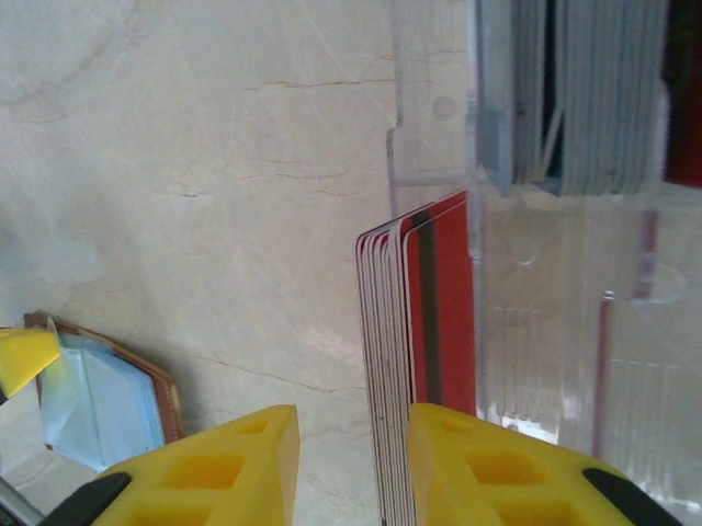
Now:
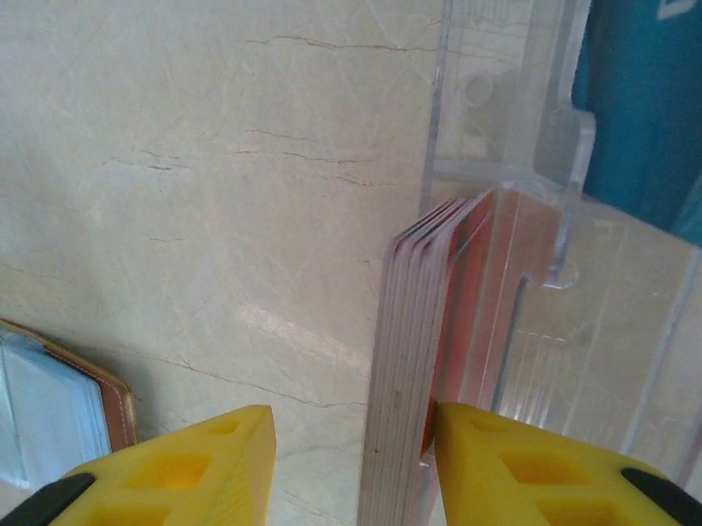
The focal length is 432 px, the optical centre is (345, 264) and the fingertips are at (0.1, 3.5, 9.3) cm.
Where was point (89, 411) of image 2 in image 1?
[146, 403]
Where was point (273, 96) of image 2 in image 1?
[266, 130]
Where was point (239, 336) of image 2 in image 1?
[257, 332]
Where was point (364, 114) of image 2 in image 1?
[334, 137]
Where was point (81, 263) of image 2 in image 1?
[138, 278]
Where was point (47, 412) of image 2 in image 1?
[116, 404]
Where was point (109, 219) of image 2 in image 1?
[156, 241]
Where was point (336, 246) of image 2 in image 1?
[323, 248]
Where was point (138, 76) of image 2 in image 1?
[170, 125]
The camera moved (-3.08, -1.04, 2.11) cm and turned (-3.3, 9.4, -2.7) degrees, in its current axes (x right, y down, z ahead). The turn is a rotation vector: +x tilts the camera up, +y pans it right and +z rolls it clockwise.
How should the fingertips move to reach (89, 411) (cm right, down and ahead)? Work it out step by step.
In image 1: (146, 403)
Lens distortion: small
With the camera's turn undone = (146, 403) rotated by (3.3, -9.4, 2.7) degrees = (50, 376)
Disparity in x = 50 - 89 = -39 px
Pixels from centre = 50 - 345 = -295 px
Depth = (focal length * move right - pixels from centre * move ahead) / disparity = (432 * (-3.08) - (-295) * 2.11) / (-39) = (-1330.56 - (-622.45)) / (-39) = -708.11 / (-39) = 18.2 cm
Right of the camera ~ -10.9 cm
Down from the camera ~ 6.3 cm
Offset = (right, down, depth) - fingertips = (-10.9, 6.3, 18.2) - (0.1, 3.5, 9.3) = (-11.0, 2.8, 8.9) cm
If I closed now, would that point be between the fingertips? no
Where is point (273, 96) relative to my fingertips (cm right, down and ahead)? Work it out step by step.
In image 1: (266, 130)
Lens distortion: small
With the camera's turn undone = (266, 130) rotated by (3.3, -9.4, 2.7) degrees = (195, 90)
Disparity in x = 195 - 273 = -78 px
Pixels from centre = 195 - 345 = -150 px
Depth = (focal length * move right - pixels from centre * move ahead) / disparity = (432 * (-3.08) - (-150) * 2.11) / (-78) = (-1330.56 - (-316.5)) / (-78) = -1014.06 / (-78) = 13.0 cm
Right of the camera = (x - centre x) * depth / focal length = (273 - 345) * 13.0 / 432 = -2.2 cm
Down from the camera = (y - centre y) * depth / focal length = (96 - 264) * 13.0 / 432 = -5.1 cm
Offset = (right, down, depth) - fingertips = (-2.2, -5.1, 13.0) - (0.1, 3.5, 9.3) = (-2.3, -8.6, 3.7) cm
If I closed now, would that point be between the fingertips? no
